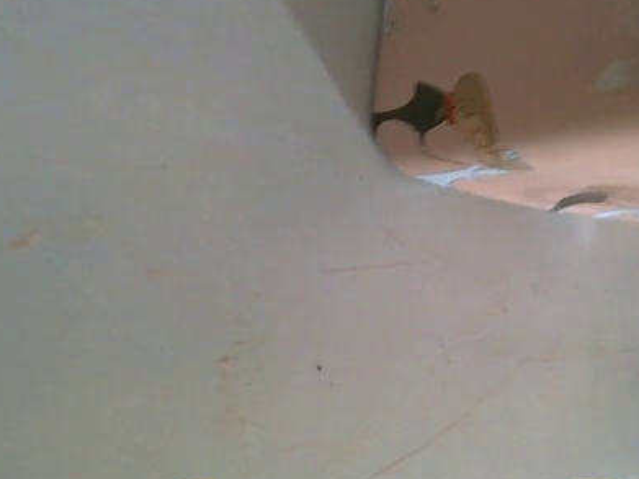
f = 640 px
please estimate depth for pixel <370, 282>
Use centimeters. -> The camera is 14 cm from pixel <370, 282>.
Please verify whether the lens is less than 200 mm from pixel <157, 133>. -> Yes.
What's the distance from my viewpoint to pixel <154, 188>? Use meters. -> Depth: 0.12 m.
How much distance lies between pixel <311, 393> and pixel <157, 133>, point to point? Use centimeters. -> It comes to 6 cm.
